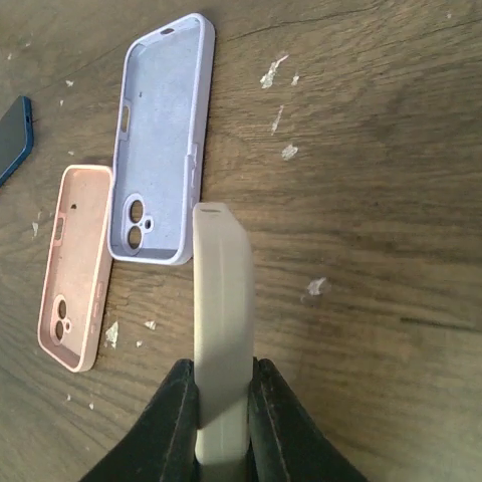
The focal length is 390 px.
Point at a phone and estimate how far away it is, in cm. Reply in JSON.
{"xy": [8, 145], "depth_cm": 42.6}
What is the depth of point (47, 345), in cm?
31.9
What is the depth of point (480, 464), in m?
0.129
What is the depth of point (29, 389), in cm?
35.1
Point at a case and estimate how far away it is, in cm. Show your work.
Position in the image: (169, 62)
Opposite edges: (148, 262), (171, 24)
Apparent size = sqrt((171 - 148)^2 + (262 - 24)^2) = 239 px
Physical size ≈ 15.3 cm
Depth = focal length * physical size / apparent size = 390 * 15.3 / 239 = 25.0 cm
